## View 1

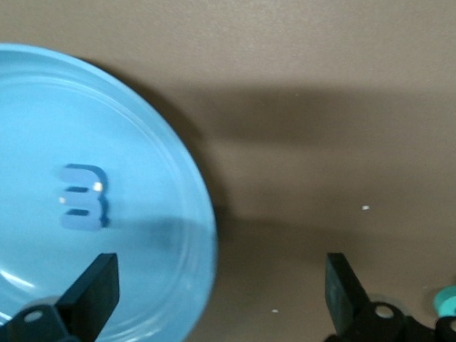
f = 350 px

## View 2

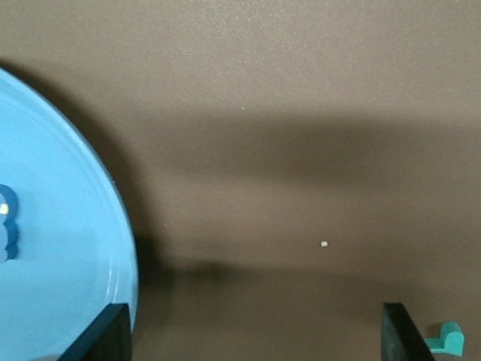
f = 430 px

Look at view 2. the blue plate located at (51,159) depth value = 19.2cm.
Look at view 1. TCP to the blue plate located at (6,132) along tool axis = 3.3cm.
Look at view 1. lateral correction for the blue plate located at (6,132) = Left.
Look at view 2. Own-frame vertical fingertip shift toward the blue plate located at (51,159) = Up.
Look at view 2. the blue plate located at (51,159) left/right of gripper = Left.
